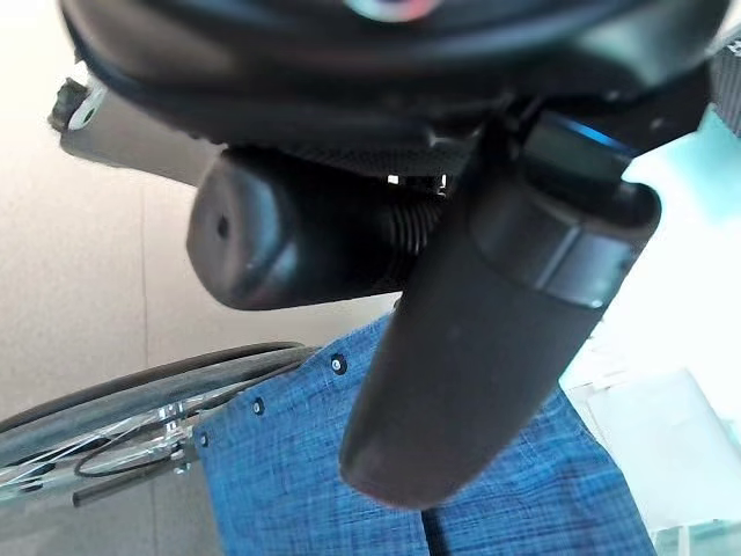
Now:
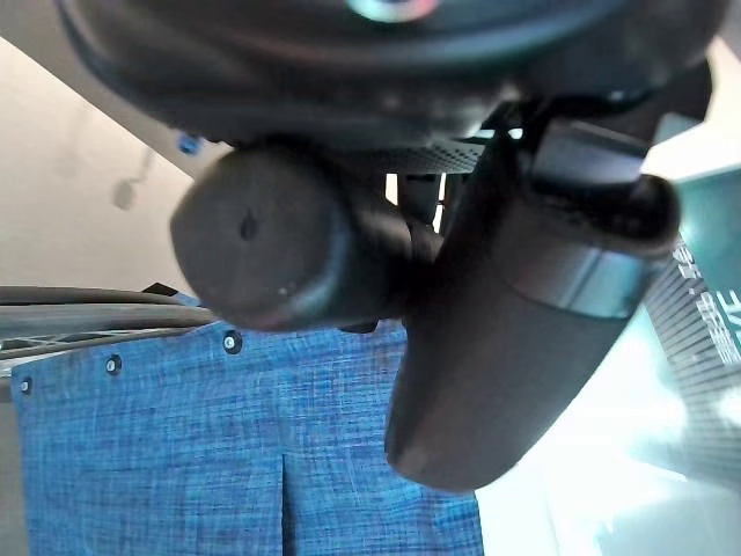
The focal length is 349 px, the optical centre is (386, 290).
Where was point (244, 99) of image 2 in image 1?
on the gripper
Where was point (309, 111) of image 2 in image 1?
on the gripper
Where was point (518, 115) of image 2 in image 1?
on the gripper
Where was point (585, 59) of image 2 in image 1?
on the gripper
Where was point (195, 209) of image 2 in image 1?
on the gripper
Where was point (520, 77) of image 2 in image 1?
on the gripper
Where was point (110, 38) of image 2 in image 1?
on the gripper
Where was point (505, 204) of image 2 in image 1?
on the gripper
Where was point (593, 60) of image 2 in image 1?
on the gripper
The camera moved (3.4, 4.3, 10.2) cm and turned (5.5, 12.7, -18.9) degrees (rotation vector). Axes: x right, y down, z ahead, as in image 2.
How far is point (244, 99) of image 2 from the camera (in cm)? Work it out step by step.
In image 1: it moves with the camera, so can't triangulate
Estimated depth ~ 4.6 cm
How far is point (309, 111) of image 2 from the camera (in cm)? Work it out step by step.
In image 1: it moves with the camera, so can't triangulate
Estimated depth ~ 4.8 cm
